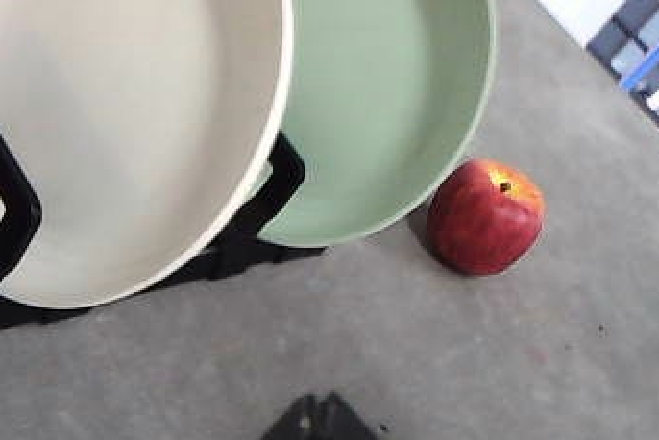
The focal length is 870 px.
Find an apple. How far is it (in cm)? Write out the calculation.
Position in the image: (485, 214)
Endpoints: (439, 263), (525, 177)
Size in pixels = √((525 − 439)² + (263 − 177)²) = 122 px
Real size ≈ 7.9 cm
Depth = focal length × real size ÷ size in pixels = 870 × 7.9 ÷ 122 = 56.3 cm
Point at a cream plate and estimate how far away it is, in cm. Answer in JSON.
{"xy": [102, 56], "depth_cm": 38.8}
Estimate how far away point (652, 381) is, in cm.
62.6
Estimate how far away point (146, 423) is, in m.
0.392
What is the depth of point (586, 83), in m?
0.940
